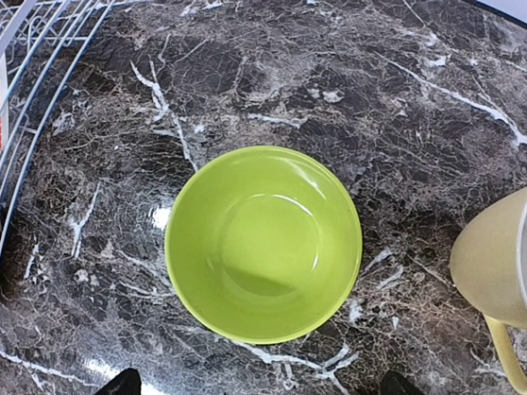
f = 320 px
[request] Relative to the yellow mug, is the camera's pointing error a leftward one?
1) yes
2) no
[reply] 1) yes
[request] Which side of the gripper, from the camera's view, would a correct description put the yellow mug on, left or right?
1) right
2) left
[reply] 1) right
